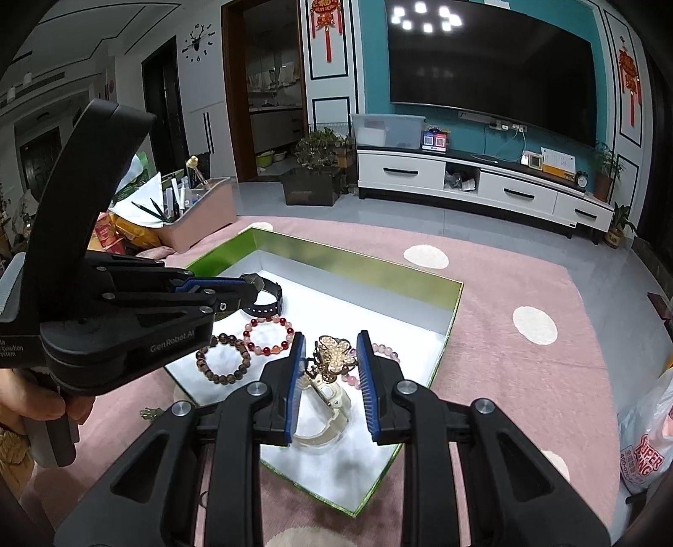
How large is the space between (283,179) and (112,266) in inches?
70.10

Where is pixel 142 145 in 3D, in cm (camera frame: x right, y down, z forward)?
(-270.2, -181.6, 260.5)

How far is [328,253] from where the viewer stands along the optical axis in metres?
0.29

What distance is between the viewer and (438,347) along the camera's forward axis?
0.25 m

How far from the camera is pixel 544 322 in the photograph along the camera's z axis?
25.0cm

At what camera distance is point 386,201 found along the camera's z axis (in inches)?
70.70

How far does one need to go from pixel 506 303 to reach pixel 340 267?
0.23m

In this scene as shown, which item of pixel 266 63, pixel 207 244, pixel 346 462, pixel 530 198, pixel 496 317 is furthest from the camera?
pixel 266 63

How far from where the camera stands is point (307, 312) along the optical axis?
1.001ft

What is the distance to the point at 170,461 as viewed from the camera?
0.132 feet

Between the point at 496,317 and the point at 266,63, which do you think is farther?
the point at 266,63

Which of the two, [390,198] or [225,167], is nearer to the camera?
[390,198]

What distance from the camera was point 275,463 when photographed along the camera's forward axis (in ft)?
0.53

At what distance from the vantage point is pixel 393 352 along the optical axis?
0.792ft

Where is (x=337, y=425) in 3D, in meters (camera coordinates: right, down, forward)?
(0.004, 0.113, 0.170)

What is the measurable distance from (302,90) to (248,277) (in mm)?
2205

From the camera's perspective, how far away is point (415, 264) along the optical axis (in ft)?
1.23

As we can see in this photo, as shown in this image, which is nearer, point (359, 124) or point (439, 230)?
point (439, 230)

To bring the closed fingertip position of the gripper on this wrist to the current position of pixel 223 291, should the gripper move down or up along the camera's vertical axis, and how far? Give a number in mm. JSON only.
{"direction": "up", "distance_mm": 25}

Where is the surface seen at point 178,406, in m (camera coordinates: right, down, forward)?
(-0.047, 0.040, 0.061)

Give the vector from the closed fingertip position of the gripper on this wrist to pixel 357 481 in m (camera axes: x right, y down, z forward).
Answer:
(0.017, 0.119, 0.017)

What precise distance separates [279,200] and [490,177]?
156.0cm

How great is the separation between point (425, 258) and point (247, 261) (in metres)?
0.27

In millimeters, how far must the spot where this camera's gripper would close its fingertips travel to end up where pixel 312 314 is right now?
175

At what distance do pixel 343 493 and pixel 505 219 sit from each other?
1.90m

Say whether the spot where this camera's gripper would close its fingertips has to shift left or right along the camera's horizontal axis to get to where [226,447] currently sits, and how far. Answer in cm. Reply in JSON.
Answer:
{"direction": "left", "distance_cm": 2.7}

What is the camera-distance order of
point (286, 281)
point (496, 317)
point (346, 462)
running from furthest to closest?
point (286, 281), point (496, 317), point (346, 462)
